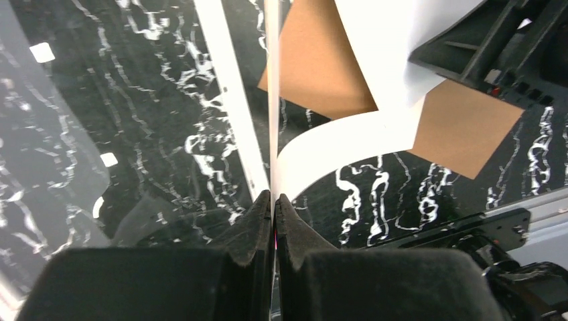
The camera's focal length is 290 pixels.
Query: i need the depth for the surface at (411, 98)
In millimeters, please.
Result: I'd estimate 303 mm.
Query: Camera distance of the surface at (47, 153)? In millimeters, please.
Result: Somewhere near 277 mm.
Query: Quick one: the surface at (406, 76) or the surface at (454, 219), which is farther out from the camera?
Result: the surface at (454, 219)
